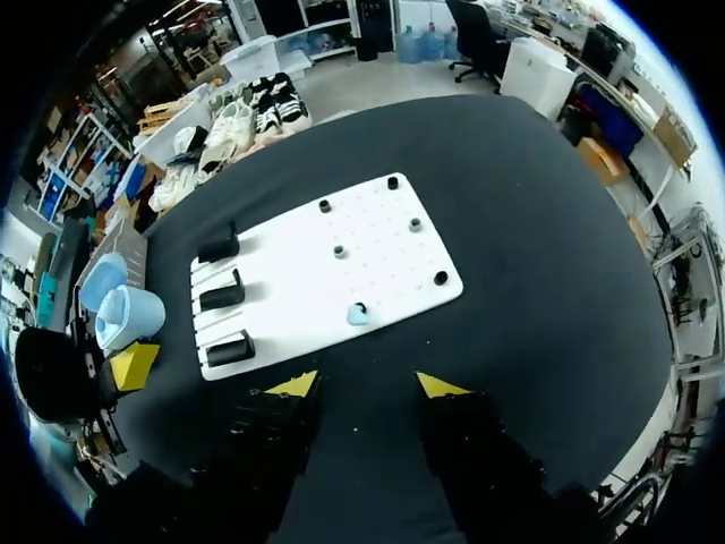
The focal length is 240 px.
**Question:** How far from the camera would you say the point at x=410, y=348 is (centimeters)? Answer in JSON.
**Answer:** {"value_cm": 21.1}

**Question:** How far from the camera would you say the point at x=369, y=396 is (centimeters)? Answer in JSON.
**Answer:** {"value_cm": 20.2}

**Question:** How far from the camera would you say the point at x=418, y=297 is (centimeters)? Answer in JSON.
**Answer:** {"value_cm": 21.7}

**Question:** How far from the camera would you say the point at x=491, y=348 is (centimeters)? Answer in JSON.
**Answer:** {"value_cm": 20.2}

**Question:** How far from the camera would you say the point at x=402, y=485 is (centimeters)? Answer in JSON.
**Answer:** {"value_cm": 17.1}

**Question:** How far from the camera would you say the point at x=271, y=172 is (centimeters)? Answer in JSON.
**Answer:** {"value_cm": 29.9}

